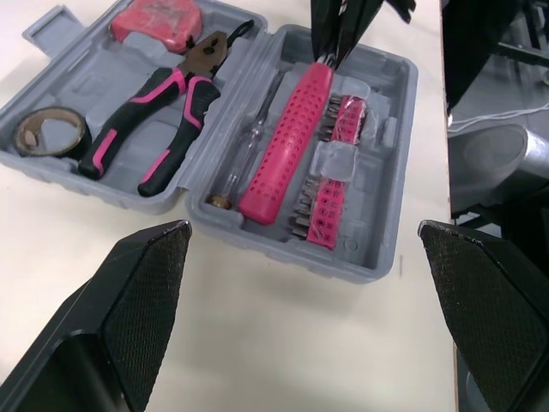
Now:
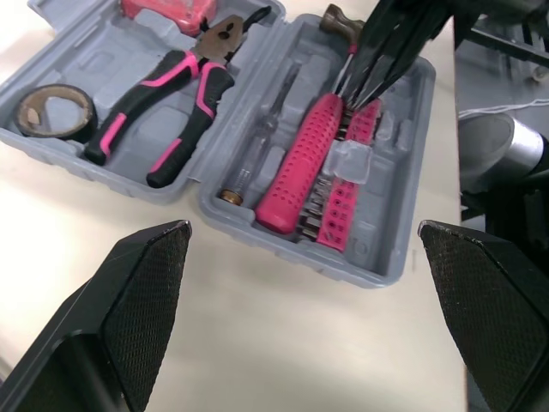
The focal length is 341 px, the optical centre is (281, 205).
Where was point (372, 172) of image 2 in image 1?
[360, 171]
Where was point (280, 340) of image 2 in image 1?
[274, 338]
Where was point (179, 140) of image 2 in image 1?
[168, 151]
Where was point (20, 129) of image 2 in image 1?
[17, 150]
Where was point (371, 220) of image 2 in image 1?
[361, 217]
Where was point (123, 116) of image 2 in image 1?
[114, 132]
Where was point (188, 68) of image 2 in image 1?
[175, 83]
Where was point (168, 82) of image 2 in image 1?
[156, 98]
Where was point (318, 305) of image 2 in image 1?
[311, 303]
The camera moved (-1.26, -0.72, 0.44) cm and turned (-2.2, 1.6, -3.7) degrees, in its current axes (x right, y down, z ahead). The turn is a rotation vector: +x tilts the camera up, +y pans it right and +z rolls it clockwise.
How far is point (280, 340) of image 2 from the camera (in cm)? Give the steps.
Match in image 1: (274, 338)
Lens distortion: small
Without the rotation = (274, 338) rotated by (2.2, -1.6, 3.7) degrees = (257, 322)
Disparity in x = 257 - 280 = -23 px
Pixels from centre = 257 - 281 = -24 px
Depth = (focal length * move right - pixels from centre * move ahead) / disparity = (341 * (-1.26) - (-24) * 0.44) / (-23) = (-429.66 - (-10.56)) / (-23) = -419.1 / (-23) = 18.2 cm
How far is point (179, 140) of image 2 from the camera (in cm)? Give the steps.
Match in image 1: (168, 151)
Lens distortion: small
Without the rotation = (168, 151) rotated by (2.2, -1.6, 3.7) degrees = (161, 129)
Disparity in x = 161 - 179 = -18 px
Pixels from centre = 161 - 281 = -120 px
Depth = (focal length * move right - pixels from centre * move ahead) / disparity = (341 * (-1.26) - (-120) * 0.44) / (-18) = (-429.66 - (-52.8)) / (-18) = -376.86 / (-18) = 20.9 cm
